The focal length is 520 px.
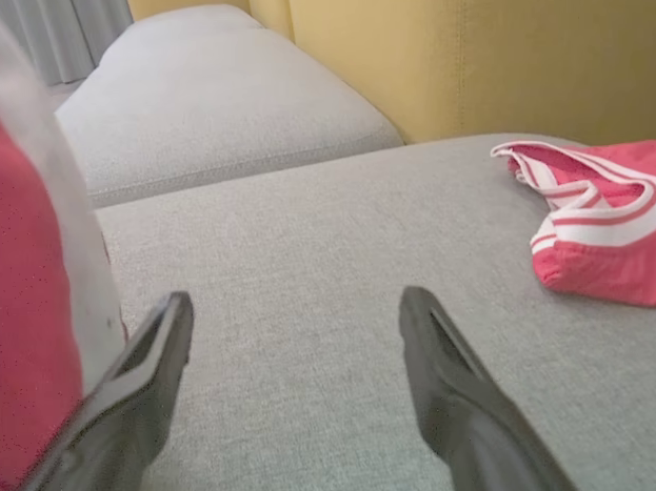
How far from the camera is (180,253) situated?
33.3 centimetres

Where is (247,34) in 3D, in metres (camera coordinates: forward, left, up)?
(1.416, 0.219, 0.575)

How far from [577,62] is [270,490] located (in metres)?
0.589

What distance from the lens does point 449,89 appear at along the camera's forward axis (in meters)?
0.623

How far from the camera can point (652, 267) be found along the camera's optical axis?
26.0 centimetres

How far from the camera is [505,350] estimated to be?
23.7cm

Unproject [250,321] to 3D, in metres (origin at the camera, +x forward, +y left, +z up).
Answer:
(0.264, 0.040, -0.039)

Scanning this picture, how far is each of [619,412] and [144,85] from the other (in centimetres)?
88.7

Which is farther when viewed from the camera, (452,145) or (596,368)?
(452,145)

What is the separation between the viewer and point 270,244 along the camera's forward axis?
0.332 metres

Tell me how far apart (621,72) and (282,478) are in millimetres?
625

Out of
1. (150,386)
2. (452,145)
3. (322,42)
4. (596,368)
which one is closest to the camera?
(150,386)

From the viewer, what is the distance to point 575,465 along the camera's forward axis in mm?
189

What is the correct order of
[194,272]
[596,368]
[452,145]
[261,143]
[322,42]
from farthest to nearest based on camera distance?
1. [322,42]
2. [261,143]
3. [452,145]
4. [194,272]
5. [596,368]

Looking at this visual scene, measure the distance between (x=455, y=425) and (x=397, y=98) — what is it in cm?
69.4

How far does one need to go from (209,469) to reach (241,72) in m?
0.807

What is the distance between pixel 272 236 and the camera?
0.343 meters

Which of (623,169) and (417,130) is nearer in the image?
(623,169)

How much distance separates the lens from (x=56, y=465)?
0.065m

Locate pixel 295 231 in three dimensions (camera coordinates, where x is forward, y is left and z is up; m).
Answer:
(0.345, 0.022, 0.009)

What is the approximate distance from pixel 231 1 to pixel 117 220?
8.239 feet

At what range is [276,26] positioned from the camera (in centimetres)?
180.5

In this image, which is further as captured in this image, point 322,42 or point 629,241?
point 322,42
